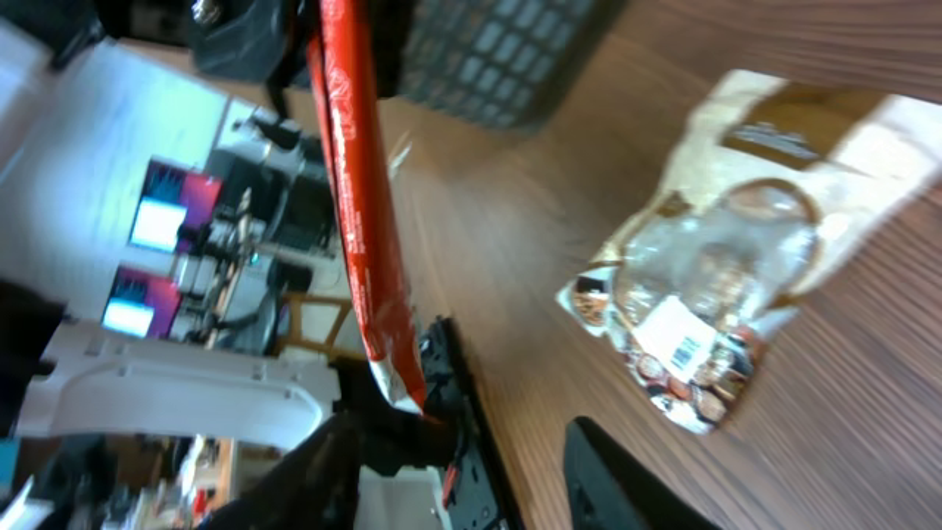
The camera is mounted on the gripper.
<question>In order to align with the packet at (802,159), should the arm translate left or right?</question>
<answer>right</answer>
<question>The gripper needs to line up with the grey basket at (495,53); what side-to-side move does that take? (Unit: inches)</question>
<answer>right by 1.0 in</answer>
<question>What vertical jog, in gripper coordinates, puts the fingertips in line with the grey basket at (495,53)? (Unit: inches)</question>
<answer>up by 2.5 in</answer>
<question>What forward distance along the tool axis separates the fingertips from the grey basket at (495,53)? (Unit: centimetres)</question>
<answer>43.1 cm</answer>
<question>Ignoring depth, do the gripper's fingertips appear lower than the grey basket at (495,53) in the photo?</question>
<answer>yes</answer>
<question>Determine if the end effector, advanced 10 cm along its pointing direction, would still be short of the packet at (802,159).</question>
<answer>yes</answer>
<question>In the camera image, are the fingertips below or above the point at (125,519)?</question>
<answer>above</answer>
